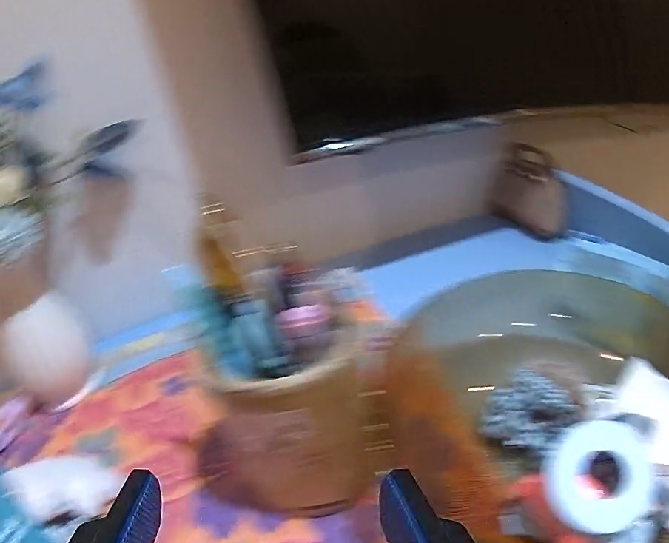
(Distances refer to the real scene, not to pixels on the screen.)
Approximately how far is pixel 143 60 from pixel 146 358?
0.318 m

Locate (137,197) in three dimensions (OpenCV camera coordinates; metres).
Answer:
(-0.211, -0.088, 0.463)

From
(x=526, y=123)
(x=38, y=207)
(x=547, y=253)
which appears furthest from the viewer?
(x=526, y=123)

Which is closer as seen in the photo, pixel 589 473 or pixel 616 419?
pixel 589 473

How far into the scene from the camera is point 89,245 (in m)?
0.463

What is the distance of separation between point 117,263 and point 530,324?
1.434 ft

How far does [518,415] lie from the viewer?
0.285 m

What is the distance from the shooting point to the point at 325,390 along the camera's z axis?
8.60 inches

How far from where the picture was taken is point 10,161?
341 mm

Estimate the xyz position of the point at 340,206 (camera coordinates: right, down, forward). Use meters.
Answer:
(0.008, -0.079, 0.553)

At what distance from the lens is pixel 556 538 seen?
19.8 centimetres

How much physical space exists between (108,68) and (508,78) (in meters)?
0.409

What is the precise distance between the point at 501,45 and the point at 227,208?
354 millimetres

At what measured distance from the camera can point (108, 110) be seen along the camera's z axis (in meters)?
0.412

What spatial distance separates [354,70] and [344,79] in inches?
0.52

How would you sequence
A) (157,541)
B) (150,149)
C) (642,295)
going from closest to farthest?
(157,541) < (642,295) < (150,149)

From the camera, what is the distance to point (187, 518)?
0.892 ft

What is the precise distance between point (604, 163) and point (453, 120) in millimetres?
396

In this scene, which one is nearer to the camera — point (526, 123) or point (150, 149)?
point (150, 149)

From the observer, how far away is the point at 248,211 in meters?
0.517

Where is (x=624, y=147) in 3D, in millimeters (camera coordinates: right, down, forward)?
(502, -236, 653)

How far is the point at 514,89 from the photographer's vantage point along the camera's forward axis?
1.453ft

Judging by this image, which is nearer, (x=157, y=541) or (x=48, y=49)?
(x=157, y=541)
